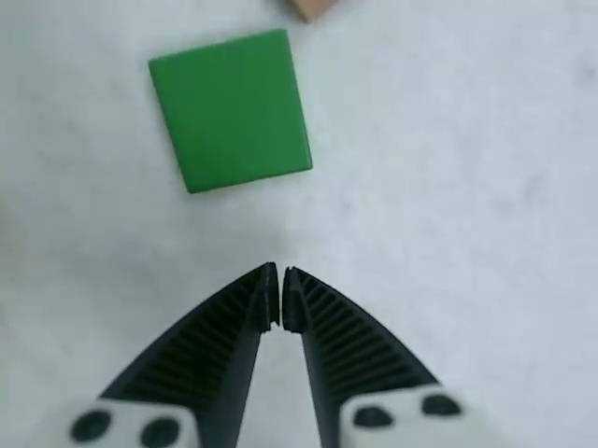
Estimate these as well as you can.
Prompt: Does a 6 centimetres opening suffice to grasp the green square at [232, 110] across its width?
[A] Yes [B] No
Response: A

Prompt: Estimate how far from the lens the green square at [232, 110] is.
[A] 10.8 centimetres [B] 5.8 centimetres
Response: A

